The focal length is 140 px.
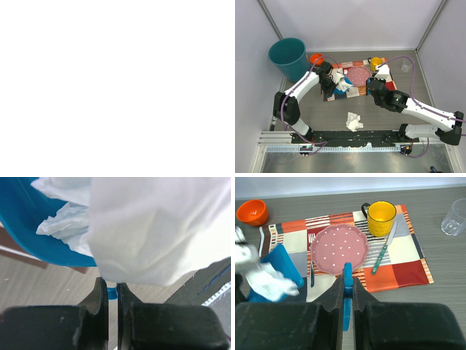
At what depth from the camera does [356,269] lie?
17.64 inches

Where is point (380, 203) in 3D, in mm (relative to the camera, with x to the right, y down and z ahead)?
(94, -194, 454)

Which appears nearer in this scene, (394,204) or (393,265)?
(393,265)

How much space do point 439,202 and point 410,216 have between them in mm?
138

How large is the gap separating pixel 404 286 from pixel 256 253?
1.224 ft

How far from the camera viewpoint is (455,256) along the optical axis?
44.4cm

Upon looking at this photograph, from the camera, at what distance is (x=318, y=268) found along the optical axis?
44.0 cm

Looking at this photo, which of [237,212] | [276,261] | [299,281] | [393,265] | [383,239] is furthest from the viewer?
[237,212]

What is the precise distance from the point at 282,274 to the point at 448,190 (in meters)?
0.682

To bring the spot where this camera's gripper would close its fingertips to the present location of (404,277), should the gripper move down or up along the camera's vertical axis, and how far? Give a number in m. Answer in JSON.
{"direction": "down", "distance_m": 0.025}

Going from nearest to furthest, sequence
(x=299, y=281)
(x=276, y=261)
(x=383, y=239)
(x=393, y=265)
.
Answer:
(x=299, y=281), (x=276, y=261), (x=393, y=265), (x=383, y=239)

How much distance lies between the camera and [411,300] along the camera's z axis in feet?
1.313

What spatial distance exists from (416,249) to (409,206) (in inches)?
7.76

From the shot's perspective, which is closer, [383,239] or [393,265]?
[393,265]

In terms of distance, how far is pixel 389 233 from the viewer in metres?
0.494

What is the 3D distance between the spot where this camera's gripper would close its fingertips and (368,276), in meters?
0.293

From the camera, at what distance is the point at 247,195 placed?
0.651 meters

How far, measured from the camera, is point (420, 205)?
0.542 meters

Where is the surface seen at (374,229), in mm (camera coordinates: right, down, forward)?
(76, -110, 462)

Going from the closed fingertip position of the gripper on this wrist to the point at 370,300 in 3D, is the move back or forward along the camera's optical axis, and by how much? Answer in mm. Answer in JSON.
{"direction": "back", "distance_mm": 64}

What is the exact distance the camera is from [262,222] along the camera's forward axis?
1.781ft

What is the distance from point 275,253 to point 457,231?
55.1 centimetres

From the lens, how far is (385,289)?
0.415 metres

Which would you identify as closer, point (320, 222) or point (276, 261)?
point (276, 261)

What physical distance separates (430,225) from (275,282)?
51.7cm

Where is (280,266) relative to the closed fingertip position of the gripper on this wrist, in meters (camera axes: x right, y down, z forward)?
(-0.150, -0.011, 0.156)

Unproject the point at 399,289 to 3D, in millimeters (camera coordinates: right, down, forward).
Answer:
(144, 77, 417)
